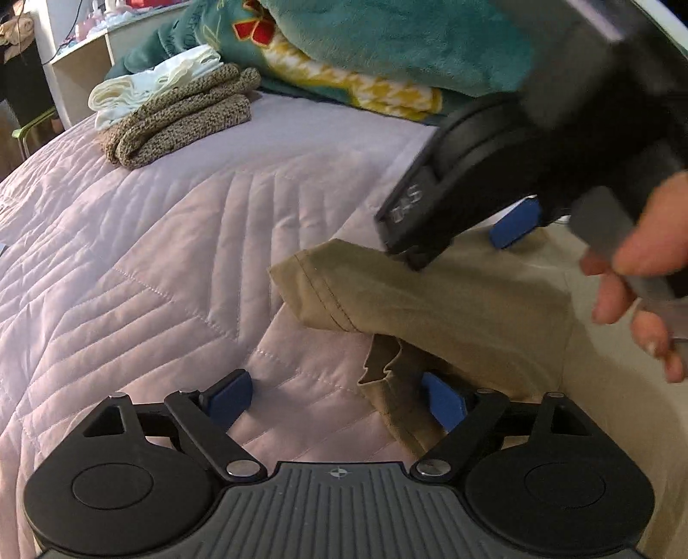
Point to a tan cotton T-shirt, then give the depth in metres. <452, 296>, 0.17 meters
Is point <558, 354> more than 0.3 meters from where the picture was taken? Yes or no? No.
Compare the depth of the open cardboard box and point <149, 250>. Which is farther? Open cardboard box not found.
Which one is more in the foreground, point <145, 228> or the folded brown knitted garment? Point <145, 228>.
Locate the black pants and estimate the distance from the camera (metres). Not in this picture.
